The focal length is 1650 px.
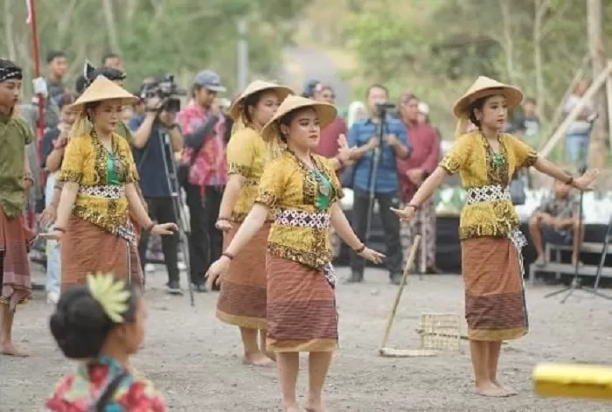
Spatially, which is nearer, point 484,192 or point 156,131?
point 484,192

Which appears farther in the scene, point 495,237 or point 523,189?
point 523,189

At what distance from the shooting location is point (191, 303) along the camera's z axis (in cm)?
1399

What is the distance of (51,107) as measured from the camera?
14.4m

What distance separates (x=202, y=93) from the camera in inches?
570

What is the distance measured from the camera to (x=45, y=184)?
45.3ft

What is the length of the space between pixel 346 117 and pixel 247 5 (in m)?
19.4

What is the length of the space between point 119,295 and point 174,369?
4.63 metres

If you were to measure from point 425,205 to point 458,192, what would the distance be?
134 centimetres

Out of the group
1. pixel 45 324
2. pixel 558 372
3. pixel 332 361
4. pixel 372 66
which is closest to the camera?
pixel 558 372

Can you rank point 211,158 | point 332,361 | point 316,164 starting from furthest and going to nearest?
point 211,158 → point 332,361 → point 316,164

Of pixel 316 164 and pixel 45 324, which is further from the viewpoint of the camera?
pixel 45 324

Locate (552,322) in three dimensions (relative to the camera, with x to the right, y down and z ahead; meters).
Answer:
(1.97, 0.93, 13.16)

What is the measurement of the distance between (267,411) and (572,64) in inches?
1118

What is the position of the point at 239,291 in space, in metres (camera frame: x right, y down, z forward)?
(-0.40, 0.53, 10.13)

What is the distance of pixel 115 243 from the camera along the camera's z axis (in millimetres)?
9609

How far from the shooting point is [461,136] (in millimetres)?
9328

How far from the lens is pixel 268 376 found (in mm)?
9828

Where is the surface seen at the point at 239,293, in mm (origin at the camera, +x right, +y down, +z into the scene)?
(-405, 536, 10133)

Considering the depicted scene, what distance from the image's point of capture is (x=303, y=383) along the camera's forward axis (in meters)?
9.68

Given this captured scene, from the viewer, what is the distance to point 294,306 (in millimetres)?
8250

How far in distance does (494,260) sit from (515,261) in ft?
0.44

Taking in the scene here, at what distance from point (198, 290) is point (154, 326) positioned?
2858 mm
